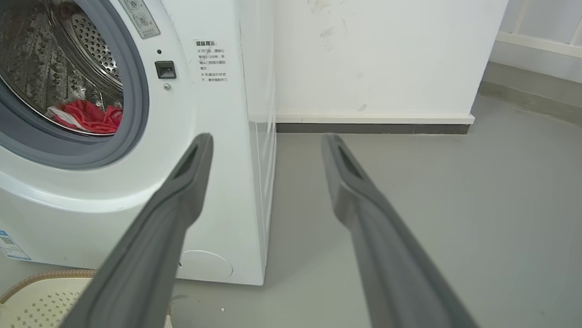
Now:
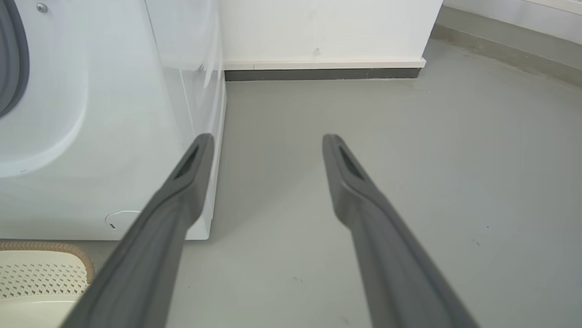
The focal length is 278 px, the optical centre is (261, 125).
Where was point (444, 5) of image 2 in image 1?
[491, 61]
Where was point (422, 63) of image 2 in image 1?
[470, 120]
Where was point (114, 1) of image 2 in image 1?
[223, 85]
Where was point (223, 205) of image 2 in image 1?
[275, 251]
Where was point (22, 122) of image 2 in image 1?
[129, 168]
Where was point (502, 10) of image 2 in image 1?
[553, 66]
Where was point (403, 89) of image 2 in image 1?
[452, 145]
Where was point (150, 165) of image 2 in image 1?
[224, 209]
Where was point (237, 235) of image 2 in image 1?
[289, 283]
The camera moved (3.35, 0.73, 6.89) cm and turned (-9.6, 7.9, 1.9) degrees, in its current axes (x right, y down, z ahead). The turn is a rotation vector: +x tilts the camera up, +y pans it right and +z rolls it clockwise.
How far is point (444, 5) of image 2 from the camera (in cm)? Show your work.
Match in image 1: (491, 61)
Lens distortion: too large to triangulate
Depth by eye ≈ 125.2 cm
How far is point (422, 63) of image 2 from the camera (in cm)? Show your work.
Match in image 1: (470, 120)
Lens distortion: small
Corrected for the turn = (470, 120) rotated by (9.6, -7.9, -1.9) degrees = (417, 69)
Disparity in y = 69 - 63 = 6 px, too small to triangulate
Depth by eye ≈ 93.5 cm
